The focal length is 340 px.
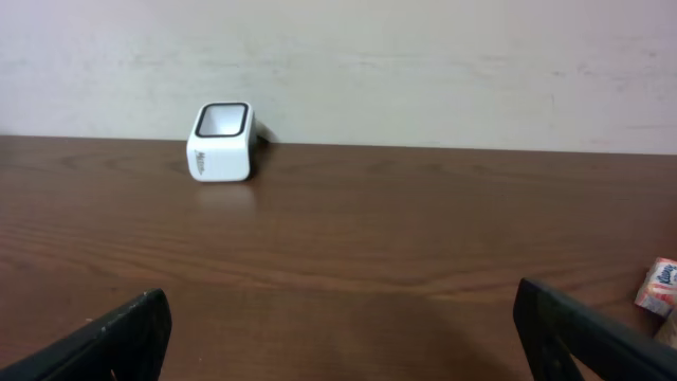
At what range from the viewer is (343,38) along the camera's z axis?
1.749ft

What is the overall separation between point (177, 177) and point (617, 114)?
27.54 inches

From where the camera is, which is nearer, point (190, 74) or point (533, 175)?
point (533, 175)

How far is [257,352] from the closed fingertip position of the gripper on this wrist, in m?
0.210

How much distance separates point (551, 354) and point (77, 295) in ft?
1.280

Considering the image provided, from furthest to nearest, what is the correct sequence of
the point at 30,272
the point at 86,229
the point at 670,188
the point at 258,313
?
the point at 670,188 > the point at 86,229 > the point at 30,272 > the point at 258,313

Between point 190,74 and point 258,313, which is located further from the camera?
point 190,74

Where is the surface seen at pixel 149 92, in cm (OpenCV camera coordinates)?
(-33.5, -17.4, 61.4)

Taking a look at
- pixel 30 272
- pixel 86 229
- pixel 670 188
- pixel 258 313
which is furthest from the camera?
pixel 670 188

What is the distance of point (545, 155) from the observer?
577mm

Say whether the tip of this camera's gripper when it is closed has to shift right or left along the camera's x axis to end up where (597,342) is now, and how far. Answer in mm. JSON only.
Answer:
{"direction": "right", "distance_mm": 52}

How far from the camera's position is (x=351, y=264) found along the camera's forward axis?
359 millimetres

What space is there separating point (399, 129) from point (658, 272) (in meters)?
0.389

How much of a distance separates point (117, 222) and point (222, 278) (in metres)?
0.187

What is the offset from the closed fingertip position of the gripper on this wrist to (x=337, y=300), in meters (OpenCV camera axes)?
(0.003, 0.068, 0.222)

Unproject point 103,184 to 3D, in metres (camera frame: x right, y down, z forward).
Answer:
(-0.348, -0.007, 0.510)

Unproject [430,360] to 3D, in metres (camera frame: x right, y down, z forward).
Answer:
(0.073, 0.132, 0.264)

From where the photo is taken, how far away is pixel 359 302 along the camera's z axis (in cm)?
31.4

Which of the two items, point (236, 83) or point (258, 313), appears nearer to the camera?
point (258, 313)

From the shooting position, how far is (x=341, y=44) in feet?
1.766

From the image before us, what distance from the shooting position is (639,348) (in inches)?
2.37

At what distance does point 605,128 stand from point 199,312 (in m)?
0.650

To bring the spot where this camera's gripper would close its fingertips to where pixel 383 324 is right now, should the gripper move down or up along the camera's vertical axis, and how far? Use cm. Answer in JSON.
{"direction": "down", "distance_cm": 8.1}

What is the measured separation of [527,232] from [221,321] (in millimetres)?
345

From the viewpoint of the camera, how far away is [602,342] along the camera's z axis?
0.215ft

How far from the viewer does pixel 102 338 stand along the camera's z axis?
69mm

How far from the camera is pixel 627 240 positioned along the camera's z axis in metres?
0.383
